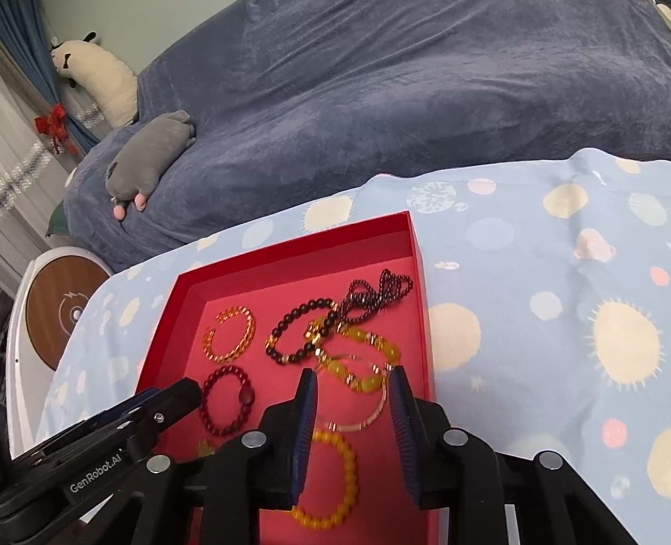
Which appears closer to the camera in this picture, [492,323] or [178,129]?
[492,323]

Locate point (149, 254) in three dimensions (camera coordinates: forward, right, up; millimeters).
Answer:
(984, -650, 75)

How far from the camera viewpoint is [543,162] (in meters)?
0.282

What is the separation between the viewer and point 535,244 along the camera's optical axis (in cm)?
22.3

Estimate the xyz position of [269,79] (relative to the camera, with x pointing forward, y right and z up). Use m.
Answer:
(0.987, -0.243, 0.699)

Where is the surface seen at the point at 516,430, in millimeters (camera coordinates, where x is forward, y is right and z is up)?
(147, 104, -90)

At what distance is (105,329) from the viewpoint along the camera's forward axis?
42.4 cm

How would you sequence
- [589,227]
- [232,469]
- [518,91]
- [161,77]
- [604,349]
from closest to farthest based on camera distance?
[232,469] < [604,349] < [589,227] < [518,91] < [161,77]

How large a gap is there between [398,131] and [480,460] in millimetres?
719

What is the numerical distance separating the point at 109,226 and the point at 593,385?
130.9cm

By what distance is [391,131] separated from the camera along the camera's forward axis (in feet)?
2.216

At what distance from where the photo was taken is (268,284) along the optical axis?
1.007 ft

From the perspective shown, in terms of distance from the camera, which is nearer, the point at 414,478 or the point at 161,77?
the point at 414,478

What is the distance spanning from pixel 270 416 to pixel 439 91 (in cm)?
75.2

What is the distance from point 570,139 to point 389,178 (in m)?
0.571

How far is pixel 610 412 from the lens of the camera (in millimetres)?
122

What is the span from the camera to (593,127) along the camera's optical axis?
1.714ft

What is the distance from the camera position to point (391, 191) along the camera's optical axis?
341 millimetres

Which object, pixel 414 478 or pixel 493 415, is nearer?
pixel 414 478

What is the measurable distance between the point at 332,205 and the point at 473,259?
182 mm

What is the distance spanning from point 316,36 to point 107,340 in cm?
106.0

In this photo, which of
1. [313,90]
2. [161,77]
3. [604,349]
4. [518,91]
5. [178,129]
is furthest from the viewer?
[161,77]

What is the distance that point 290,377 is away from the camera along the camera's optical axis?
23.5 centimetres
